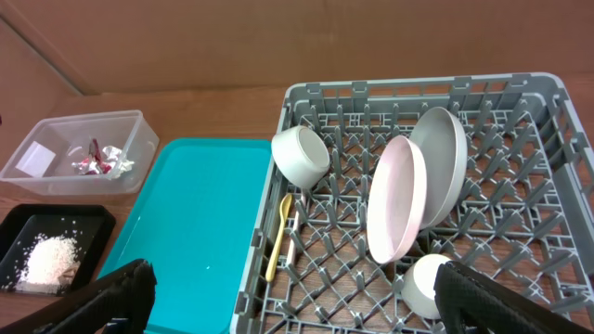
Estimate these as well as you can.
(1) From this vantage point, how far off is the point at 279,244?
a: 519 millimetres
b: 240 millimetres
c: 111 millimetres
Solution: a
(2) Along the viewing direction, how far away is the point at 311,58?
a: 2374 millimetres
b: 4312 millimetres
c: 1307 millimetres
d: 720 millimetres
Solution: d
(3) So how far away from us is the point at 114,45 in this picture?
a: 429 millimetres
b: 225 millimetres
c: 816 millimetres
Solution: c
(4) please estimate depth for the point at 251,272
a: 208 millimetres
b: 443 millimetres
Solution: b
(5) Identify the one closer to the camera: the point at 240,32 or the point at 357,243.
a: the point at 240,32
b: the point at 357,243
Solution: b
